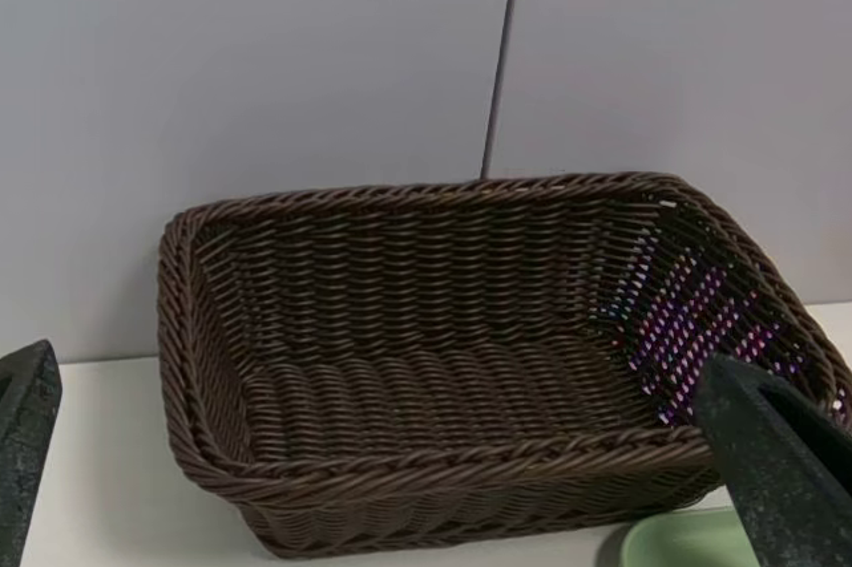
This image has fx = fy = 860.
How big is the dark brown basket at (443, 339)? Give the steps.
Real size ≈ 29.5 cm
Opposite edges: (164, 387), (819, 329)
Apparent size = √((819 − 164)² + (387 − 329)²) = 658 px
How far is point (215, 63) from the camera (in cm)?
40.9
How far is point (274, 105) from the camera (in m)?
0.427
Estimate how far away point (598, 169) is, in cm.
47.5
